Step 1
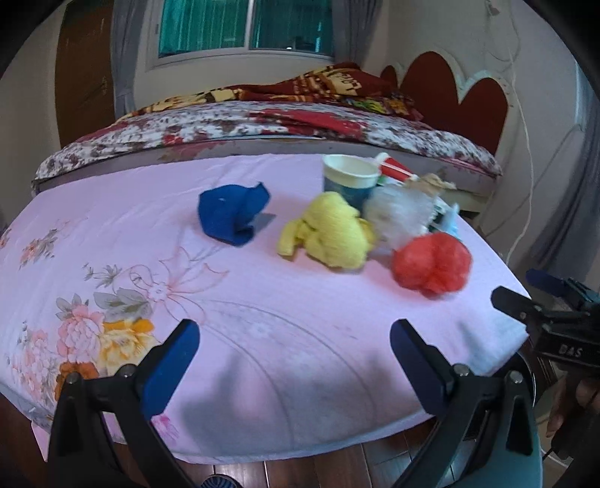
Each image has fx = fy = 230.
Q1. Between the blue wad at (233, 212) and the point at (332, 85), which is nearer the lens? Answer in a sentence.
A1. It looks like the blue wad at (233, 212) is nearer.

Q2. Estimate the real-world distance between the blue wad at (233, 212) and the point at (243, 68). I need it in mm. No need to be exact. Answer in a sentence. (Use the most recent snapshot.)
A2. It comes to 1902 mm.

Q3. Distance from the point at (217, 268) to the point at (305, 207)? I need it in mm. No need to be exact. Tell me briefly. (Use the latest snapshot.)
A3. Just about 164 mm.

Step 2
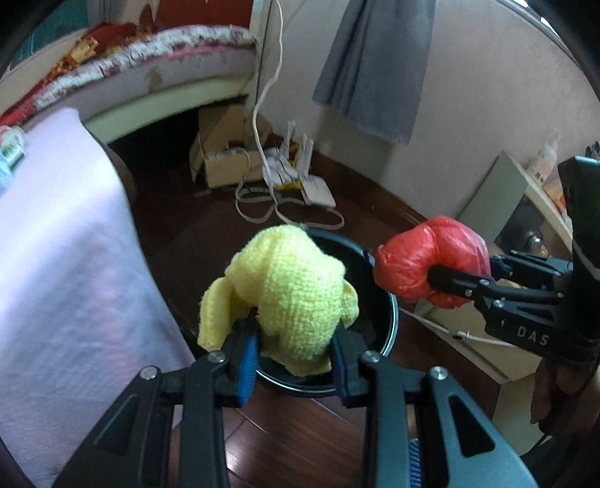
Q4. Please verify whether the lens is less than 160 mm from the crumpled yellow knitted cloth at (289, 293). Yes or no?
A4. Yes.

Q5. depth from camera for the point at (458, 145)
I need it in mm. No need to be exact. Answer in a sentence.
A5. That's 510 mm.

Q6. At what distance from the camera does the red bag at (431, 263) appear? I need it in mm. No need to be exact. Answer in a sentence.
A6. That's 145 mm.

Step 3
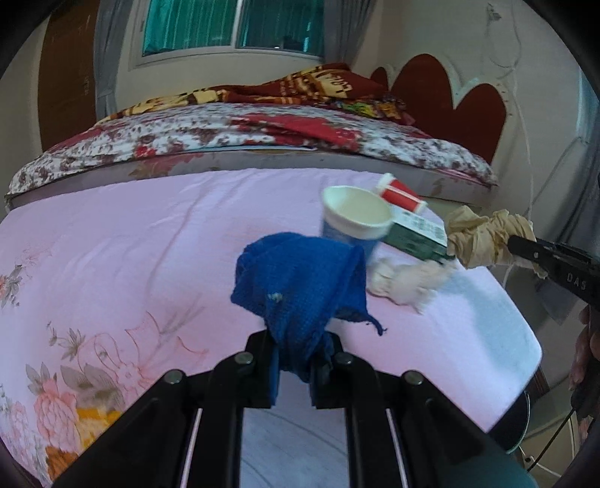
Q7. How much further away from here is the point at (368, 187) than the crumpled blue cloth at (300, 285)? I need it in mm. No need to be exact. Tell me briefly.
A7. 353 mm behind.

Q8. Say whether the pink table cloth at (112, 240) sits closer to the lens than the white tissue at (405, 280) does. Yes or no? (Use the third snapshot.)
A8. No.

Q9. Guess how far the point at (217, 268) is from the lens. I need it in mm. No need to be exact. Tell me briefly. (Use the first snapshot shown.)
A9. 228 mm or so.

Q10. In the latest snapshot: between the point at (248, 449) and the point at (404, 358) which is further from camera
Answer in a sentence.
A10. The point at (404, 358) is the farther one.

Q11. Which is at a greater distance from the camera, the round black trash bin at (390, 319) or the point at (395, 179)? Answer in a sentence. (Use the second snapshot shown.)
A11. I think the point at (395, 179).

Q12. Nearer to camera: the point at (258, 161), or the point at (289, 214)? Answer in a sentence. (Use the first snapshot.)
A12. The point at (289, 214) is nearer.

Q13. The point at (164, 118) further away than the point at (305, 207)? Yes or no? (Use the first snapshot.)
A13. Yes.

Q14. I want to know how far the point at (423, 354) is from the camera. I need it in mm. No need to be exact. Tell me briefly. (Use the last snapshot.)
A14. About 179 mm.

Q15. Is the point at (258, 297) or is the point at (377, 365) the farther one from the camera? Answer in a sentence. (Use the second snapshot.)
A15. The point at (258, 297) is the more distant one.

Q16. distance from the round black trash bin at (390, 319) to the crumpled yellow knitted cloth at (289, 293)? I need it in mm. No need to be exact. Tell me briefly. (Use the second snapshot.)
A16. Looks like 253 mm.

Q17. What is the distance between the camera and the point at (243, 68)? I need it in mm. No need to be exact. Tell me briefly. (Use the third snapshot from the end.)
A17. Roughly 1377 mm from the viewpoint.

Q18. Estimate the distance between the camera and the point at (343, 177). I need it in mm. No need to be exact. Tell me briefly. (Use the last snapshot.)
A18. Maybe 466 mm.

